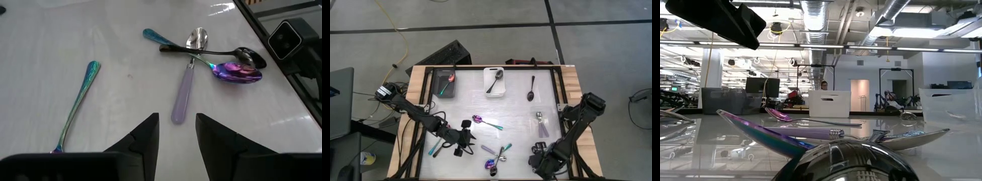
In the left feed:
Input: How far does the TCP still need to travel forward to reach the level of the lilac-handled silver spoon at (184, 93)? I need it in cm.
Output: ~14.0 centimeters
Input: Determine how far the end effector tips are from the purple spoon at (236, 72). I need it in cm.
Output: ~16.9 centimeters
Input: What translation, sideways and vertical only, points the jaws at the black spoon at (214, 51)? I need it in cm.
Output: right 7.9 centimeters; up 2.5 centimeters
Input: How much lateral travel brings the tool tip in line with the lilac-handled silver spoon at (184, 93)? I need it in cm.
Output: right 2.4 centimeters
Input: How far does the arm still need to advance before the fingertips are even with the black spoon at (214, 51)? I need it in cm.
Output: ~19.3 centimeters
